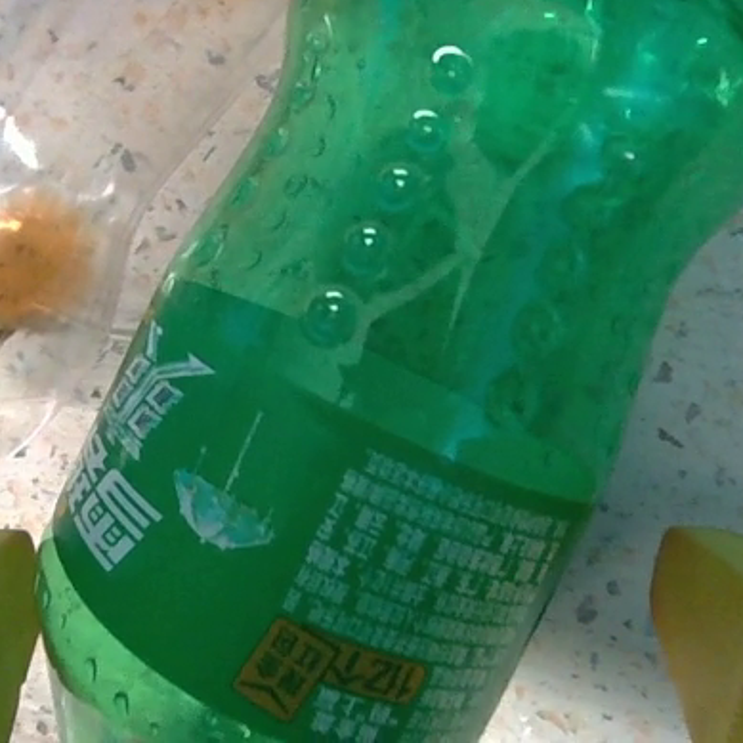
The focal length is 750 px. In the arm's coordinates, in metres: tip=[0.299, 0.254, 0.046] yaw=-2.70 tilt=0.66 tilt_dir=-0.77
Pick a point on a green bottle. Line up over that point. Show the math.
Green bottle: pixel (486, 249)
Going straight down, the gripper lands at: (346, 570)
Offset right in the picture ≈ 0.021 m
Offset up in the picture ≈ 0.035 m
Picture right, in the arm's axes = (cos(yaw), sin(yaw)) = (cos(-2.70), sin(-2.70)) = (-0.904, -0.427)
Picture up, in the arm's axes = (-sin(yaw), cos(yaw)) = (0.427, -0.904)
Move = offset right × picture right + offset up × picture up = 0.021 × (-0.904, -0.427) + 0.035 × (0.427, -0.904) = (-0.004, -0.041) m
New position = tip + move = (0.299, 0.254) + (-0.004, -0.041) = (0.295, 0.213) m
Length of the move = √((-0.004)² + (-0.041)²) = 0.041 m
Already lined up (within 0.02 m)? 0.041 ≥ 0.02, so no
